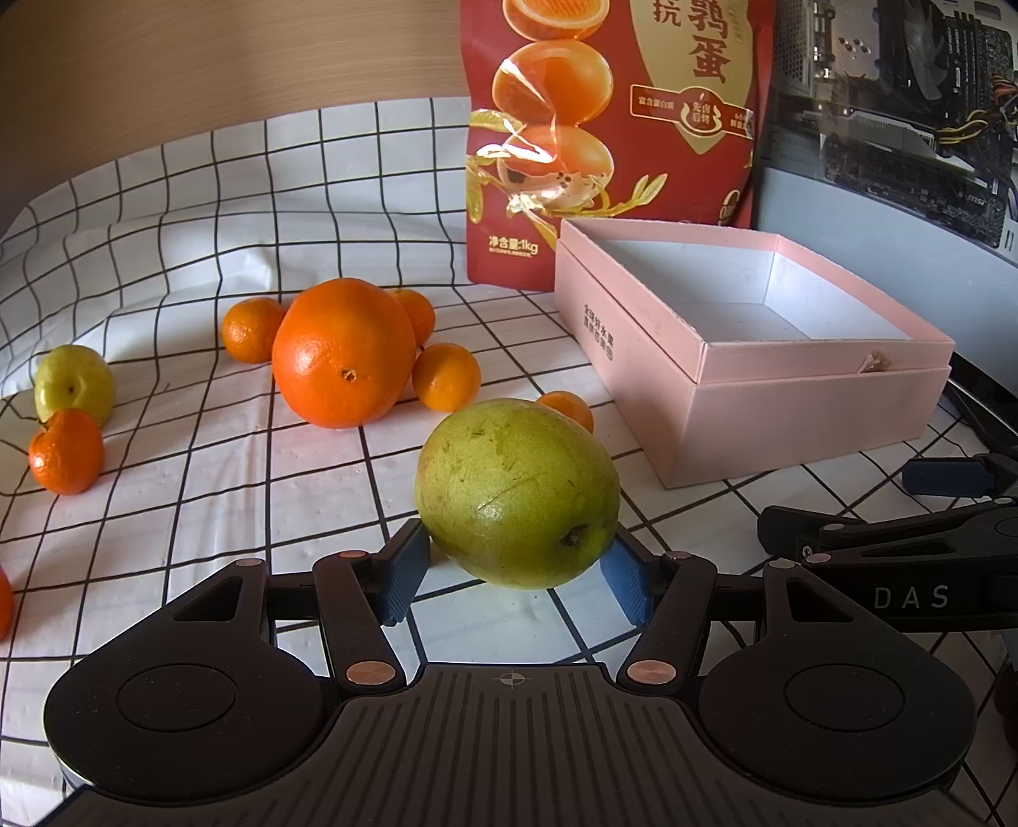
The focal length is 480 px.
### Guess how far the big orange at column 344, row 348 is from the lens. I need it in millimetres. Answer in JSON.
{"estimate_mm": 180}

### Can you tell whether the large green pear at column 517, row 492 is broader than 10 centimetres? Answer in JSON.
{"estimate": false}

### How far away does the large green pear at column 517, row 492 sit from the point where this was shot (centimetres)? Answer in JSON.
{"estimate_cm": 11.3}

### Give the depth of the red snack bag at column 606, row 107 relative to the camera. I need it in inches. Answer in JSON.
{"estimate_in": 11.1}

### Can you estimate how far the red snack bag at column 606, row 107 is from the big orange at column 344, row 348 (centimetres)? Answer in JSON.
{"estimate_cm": 25.7}

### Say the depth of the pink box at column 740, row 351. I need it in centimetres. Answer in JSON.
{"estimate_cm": 15.4}

